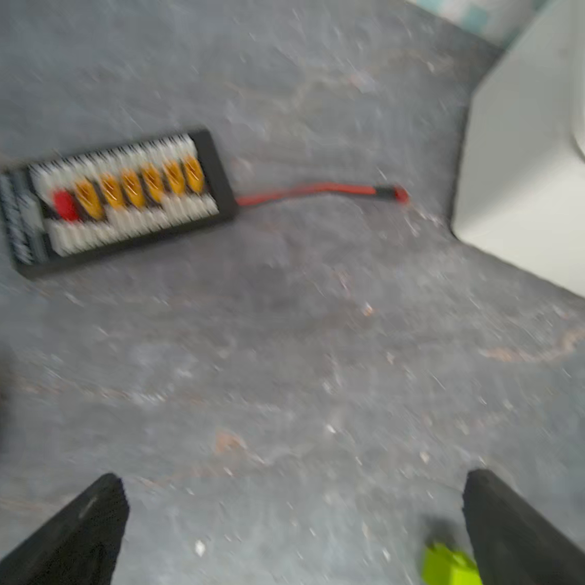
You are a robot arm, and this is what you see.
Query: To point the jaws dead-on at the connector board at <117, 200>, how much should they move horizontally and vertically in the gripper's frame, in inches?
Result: 4.7 in to the left and 1.5 in up.
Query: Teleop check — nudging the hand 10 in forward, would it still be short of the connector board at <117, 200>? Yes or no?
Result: No.
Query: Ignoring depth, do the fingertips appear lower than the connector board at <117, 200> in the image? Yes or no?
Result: Yes.
